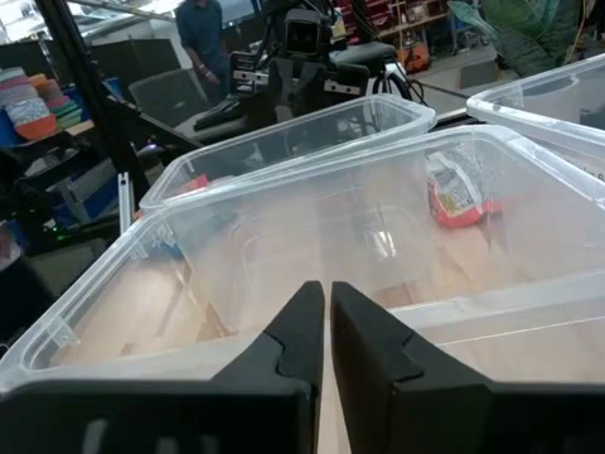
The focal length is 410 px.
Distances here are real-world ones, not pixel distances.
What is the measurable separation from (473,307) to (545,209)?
0.109 meters

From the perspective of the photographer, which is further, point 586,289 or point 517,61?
point 517,61

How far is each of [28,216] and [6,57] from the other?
3.359m

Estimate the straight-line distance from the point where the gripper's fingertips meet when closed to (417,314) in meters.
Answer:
0.037

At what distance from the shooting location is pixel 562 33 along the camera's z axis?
54.1 cm

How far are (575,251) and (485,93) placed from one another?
207 millimetres

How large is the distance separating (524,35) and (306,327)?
620 mm

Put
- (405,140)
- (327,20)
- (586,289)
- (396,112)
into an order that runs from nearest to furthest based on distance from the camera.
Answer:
1. (586,289)
2. (405,140)
3. (396,112)
4. (327,20)

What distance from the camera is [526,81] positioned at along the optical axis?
35.1 cm

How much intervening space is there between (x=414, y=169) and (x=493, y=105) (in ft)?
0.285

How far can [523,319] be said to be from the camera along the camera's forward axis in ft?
0.406

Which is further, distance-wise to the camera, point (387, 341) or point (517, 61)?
point (517, 61)

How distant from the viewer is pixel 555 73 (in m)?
0.351

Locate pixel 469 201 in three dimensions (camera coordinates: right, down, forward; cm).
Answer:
(11.9, -1.8, 29.4)

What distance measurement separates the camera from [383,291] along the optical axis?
36.8 centimetres

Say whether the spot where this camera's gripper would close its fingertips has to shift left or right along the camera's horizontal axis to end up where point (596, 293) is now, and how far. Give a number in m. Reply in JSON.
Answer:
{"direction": "right", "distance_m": 0.079}

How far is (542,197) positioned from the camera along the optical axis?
0.206 m

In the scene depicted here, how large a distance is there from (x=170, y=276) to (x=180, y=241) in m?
0.031

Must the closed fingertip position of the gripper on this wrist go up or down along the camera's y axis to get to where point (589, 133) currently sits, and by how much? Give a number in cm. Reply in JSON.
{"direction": "up", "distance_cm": 6.9}

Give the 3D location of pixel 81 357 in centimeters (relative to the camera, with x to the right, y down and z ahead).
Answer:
(-11.3, 6.7, 20.3)

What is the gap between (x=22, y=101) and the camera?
8.112 feet

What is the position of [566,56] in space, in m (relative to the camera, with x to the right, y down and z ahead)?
(0.368, -0.238, 0.578)

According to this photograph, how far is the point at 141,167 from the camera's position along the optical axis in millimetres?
793

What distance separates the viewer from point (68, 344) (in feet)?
0.635

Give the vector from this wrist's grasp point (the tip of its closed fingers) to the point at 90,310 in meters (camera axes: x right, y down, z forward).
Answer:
(-0.122, 0.026, 0.106)

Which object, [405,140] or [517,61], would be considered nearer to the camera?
[405,140]

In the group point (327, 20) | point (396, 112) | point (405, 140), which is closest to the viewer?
point (405, 140)
